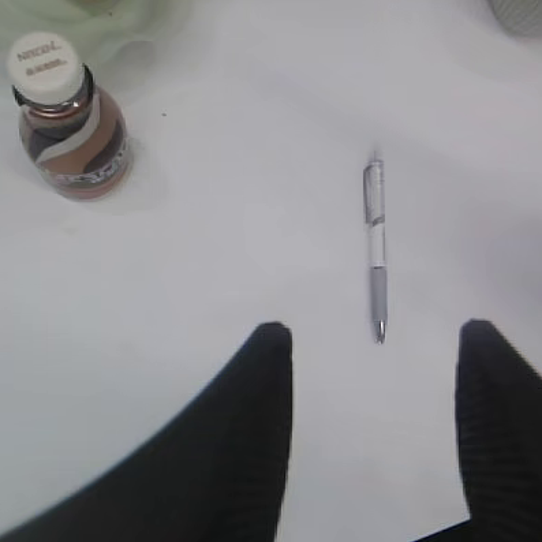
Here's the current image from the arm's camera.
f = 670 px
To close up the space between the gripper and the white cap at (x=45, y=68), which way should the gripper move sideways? left
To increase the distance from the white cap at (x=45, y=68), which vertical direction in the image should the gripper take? down
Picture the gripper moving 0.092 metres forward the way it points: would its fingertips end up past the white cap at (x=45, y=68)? no
